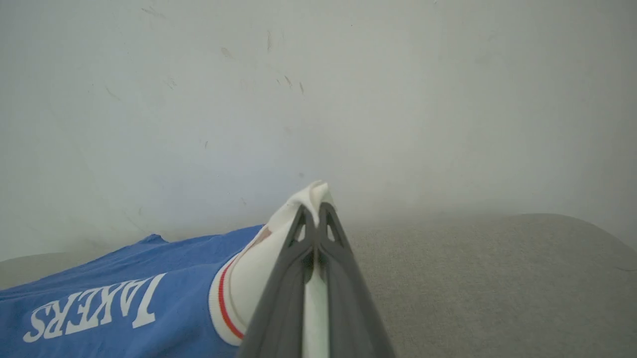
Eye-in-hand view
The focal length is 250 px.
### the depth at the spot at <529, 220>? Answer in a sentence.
The depth at the spot at <529, 220> is 0.347 m.

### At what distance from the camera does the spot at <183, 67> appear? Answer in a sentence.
The distance from the camera to the spot at <183, 67> is 0.354 m.

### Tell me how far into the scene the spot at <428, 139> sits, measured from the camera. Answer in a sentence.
The distance from the camera to the spot at <428, 139> is 0.400 m.

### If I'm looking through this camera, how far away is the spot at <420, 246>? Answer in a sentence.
The distance between the lens and the spot at <420, 246> is 0.323 m.

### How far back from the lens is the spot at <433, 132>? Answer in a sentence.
The depth of the spot at <433, 132> is 0.392 m.

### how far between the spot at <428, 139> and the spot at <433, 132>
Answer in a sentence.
A straight line from the spot at <428, 139> to the spot at <433, 132> would be 0.014 m long.

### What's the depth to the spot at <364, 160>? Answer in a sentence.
The distance between the camera and the spot at <364, 160> comes out to 0.424 m.

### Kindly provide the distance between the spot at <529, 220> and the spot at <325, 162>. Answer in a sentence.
As the crow flies, the spot at <529, 220> to the spot at <325, 162> is 0.318 m.

